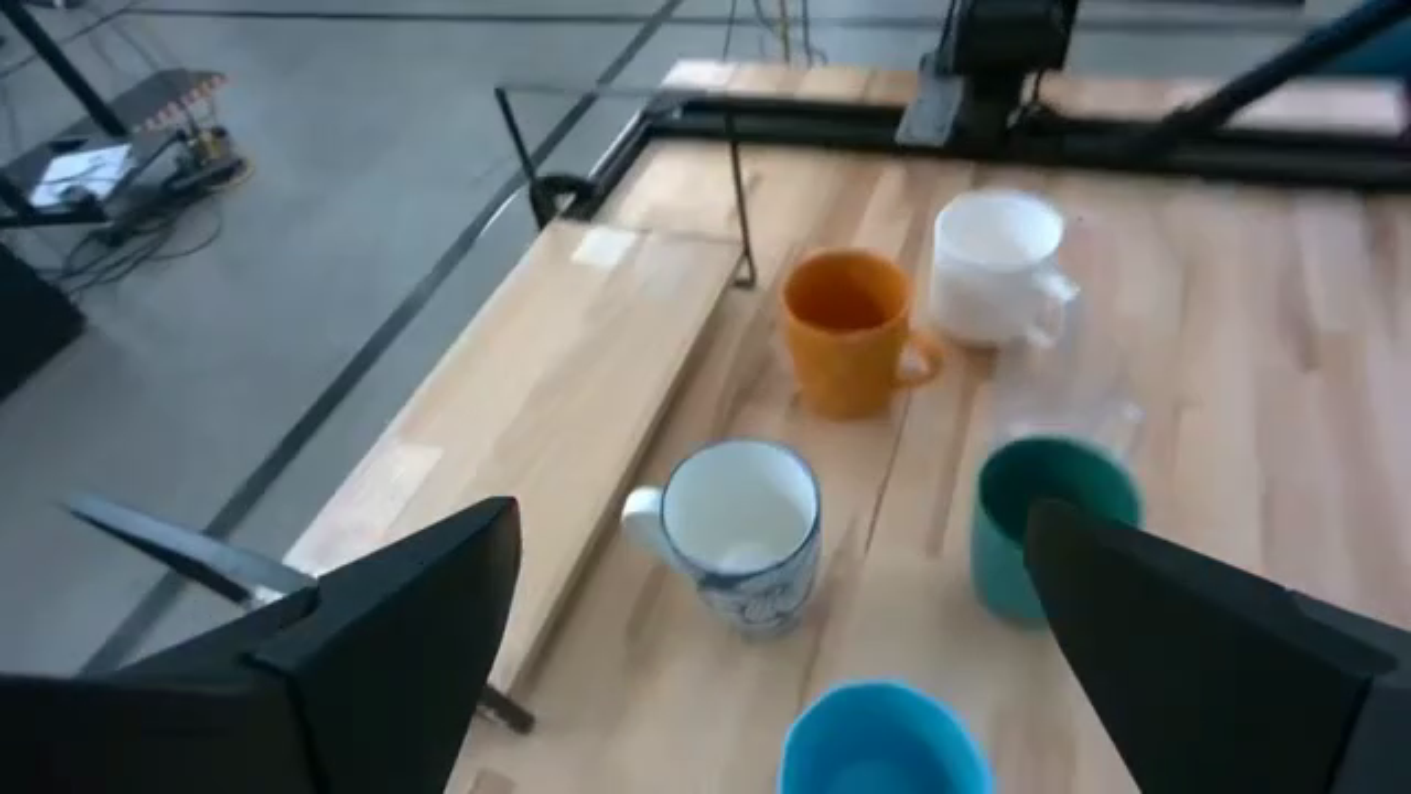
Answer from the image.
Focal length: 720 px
I'm wondering whether the white mug located at (728, 521) is less wide than 7 centimetres. Answer yes or no. No
Does the white mug located at (728, 521) or the orange ceramic mug located at (849, 365) sit farther from the camera? Reply in plain English. The orange ceramic mug is further.
Depth of the blue mug located at (878, 742) from the viewer? Measure in centimetres. Reply in plain English. The camera is 35.6 centimetres from the blue mug located at (878, 742).
